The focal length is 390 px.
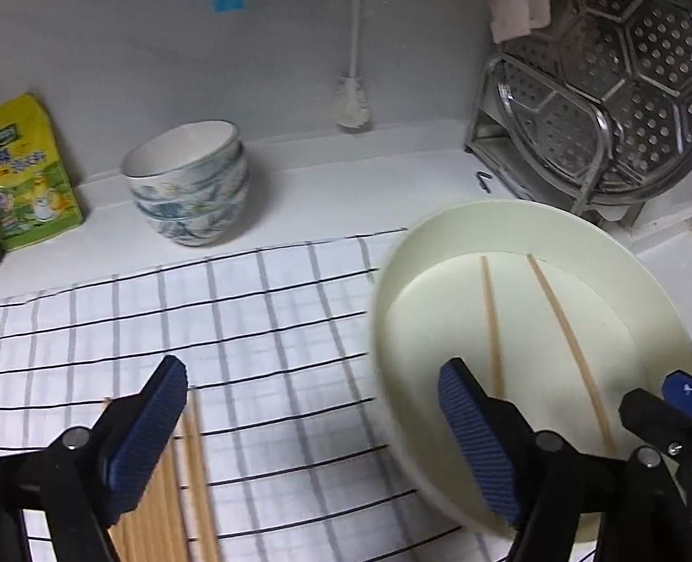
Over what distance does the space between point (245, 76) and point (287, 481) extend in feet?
1.309

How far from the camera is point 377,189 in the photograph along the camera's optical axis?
46.4 centimetres

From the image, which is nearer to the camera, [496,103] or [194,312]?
[194,312]

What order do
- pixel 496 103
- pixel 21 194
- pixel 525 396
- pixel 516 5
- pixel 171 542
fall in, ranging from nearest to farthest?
pixel 171 542 < pixel 525 396 < pixel 516 5 < pixel 21 194 < pixel 496 103

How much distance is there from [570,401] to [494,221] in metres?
0.174

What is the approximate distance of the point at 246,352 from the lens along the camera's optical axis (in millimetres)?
303

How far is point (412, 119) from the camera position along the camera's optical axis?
1.613 feet

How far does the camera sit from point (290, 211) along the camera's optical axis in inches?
16.69

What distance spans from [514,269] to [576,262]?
0.236 ft

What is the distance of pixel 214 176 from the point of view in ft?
1.014

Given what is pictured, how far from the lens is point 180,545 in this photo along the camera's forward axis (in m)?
0.195

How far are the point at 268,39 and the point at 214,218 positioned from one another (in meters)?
0.208

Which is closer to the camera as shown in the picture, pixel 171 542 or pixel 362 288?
pixel 171 542

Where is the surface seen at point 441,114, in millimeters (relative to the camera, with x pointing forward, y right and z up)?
(500, 139, 233)

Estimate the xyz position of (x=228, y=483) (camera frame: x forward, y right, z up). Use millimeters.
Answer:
(234, -79, -143)

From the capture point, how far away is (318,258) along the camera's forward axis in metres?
0.351

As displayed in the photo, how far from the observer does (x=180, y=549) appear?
193 mm
